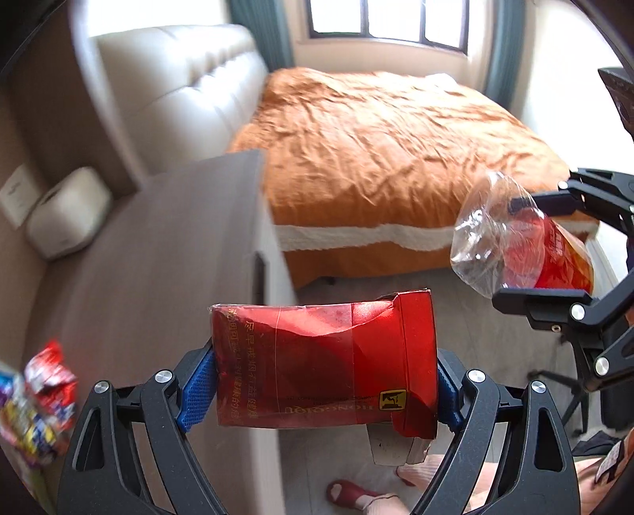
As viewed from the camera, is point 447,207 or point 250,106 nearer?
point 447,207

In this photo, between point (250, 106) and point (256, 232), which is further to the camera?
point (250, 106)

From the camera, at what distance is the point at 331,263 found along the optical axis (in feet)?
2.754

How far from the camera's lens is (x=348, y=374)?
7.3cm

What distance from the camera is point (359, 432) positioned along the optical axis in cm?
72.3

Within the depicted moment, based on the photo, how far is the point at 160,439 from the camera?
0.133 ft

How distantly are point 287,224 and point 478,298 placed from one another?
943 mm

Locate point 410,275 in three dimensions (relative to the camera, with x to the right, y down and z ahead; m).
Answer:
(0.433, 0.050, 1.073)

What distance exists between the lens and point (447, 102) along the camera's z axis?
1132 mm

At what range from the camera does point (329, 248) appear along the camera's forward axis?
0.748m

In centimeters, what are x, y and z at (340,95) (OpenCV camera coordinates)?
(13.2, -96.4, 113.8)

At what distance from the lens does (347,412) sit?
0.071 metres

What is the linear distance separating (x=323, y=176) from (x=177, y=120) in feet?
1.435

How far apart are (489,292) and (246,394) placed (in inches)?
4.79

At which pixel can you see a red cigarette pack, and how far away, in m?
[325, 364], 0.074 m

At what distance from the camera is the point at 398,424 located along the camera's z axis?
0.222ft

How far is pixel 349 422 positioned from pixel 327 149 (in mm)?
828

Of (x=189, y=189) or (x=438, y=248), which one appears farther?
(x=438, y=248)
